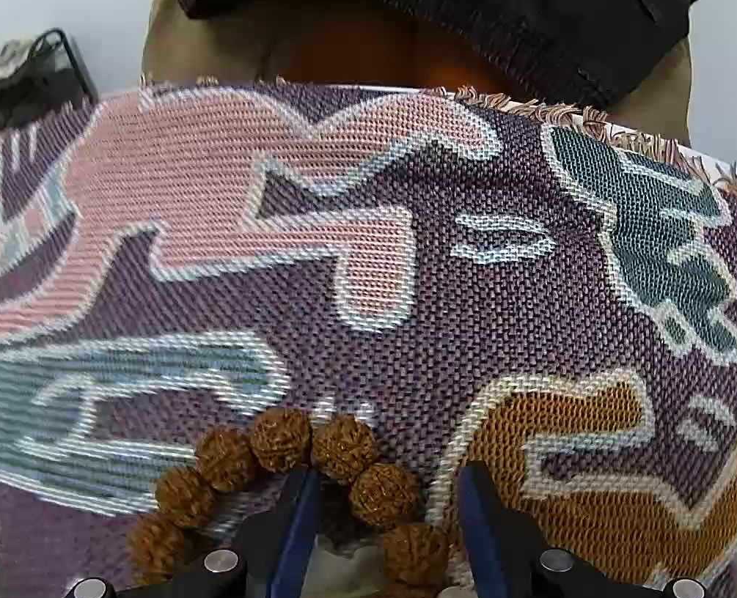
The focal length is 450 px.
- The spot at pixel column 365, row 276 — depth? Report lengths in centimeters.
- That's 16.5 cm.
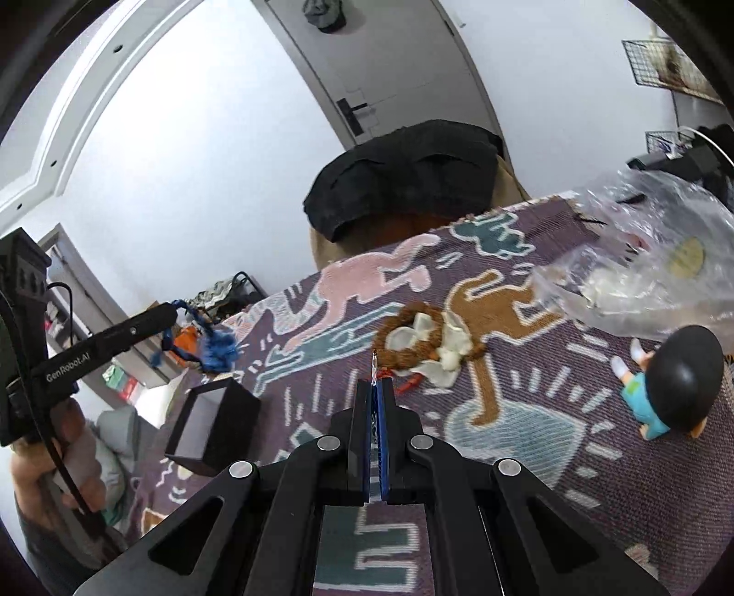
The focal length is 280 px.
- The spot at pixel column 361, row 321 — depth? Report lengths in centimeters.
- That's 37.4 cm.
